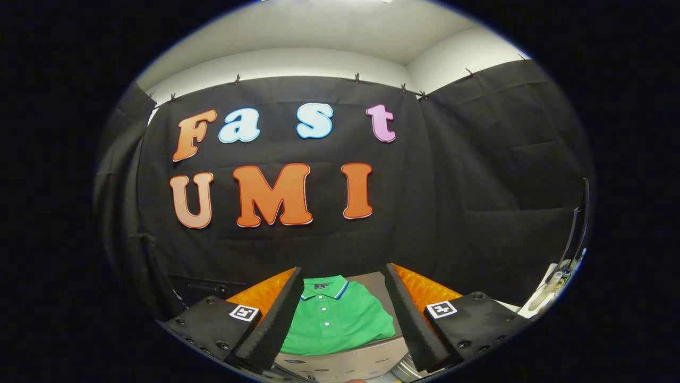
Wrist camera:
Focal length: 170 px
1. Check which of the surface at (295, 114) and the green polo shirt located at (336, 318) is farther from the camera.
the surface at (295, 114)
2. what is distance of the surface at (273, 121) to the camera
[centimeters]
It's 84.1 centimeters away.
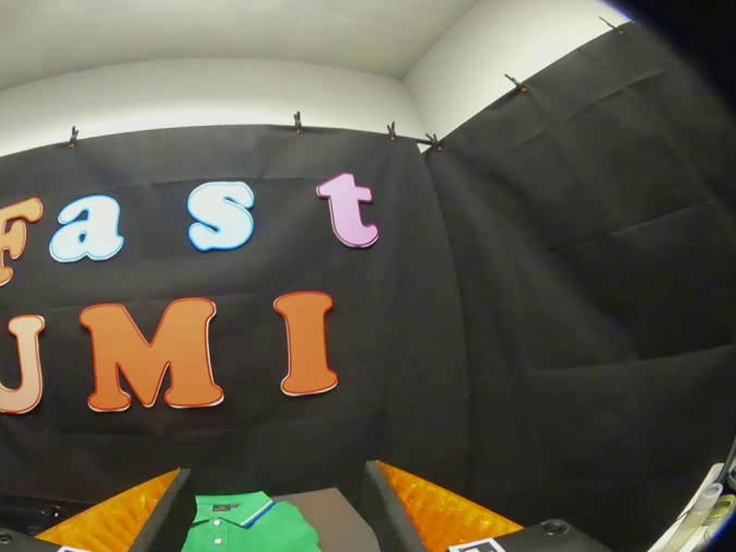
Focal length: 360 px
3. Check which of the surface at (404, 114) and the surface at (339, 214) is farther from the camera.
the surface at (404, 114)
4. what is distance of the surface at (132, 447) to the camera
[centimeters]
It's 68.3 centimeters away.
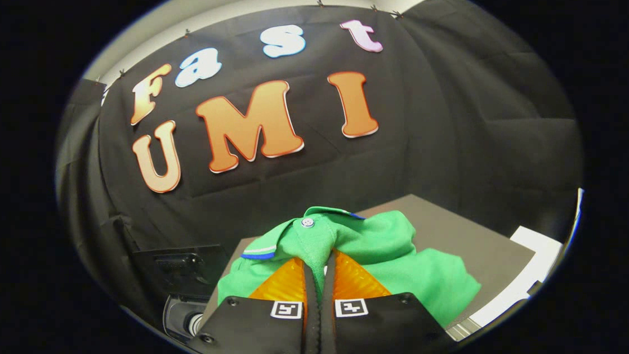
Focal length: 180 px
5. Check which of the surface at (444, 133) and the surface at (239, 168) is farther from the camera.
the surface at (444, 133)
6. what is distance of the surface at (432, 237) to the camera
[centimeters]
It's 22.3 centimeters away.
